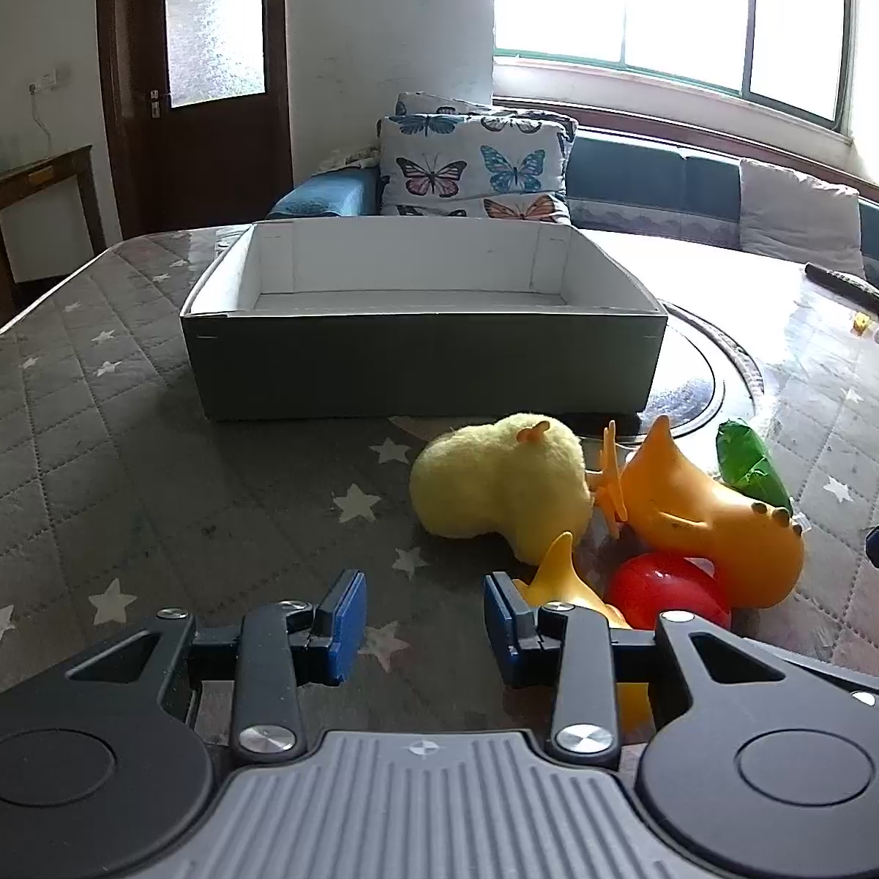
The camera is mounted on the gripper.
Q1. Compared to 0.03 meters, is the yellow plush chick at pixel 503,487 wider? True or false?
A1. true

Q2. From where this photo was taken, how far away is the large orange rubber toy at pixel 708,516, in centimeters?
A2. 19.4

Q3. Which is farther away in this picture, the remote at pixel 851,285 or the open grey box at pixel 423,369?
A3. remote

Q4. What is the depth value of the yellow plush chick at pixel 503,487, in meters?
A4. 0.220

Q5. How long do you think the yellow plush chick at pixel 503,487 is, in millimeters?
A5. 77

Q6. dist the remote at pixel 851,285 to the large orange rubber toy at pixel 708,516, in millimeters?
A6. 660

